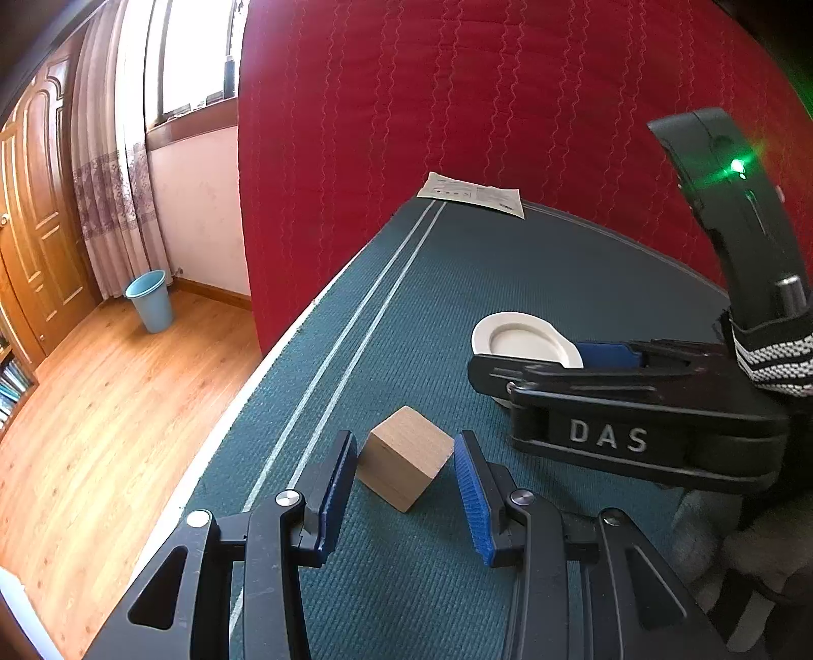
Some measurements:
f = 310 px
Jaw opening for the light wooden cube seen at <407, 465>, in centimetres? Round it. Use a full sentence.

The light wooden cube seen at <407, 465> is approximately 3 centimetres in width.

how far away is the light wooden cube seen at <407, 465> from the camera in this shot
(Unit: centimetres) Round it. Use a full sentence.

The depth of the light wooden cube seen at <407, 465> is 11 centimetres.

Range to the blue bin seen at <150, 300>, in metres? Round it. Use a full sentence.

Looking through the camera, the blue bin seen at <150, 300> is about 1.03 metres away.

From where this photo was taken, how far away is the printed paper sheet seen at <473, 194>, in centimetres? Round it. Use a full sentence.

Looking through the camera, the printed paper sheet seen at <473, 194> is about 39 centimetres away.

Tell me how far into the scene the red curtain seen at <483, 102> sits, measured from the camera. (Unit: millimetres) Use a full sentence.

From the viewpoint of this photo, the red curtain seen at <483, 102> is 359 millimetres away.

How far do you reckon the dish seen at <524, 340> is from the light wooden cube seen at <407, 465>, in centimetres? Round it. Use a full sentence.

Measured in 3D, the distance from the dish seen at <524, 340> to the light wooden cube seen at <407, 465> is 10 centimetres.

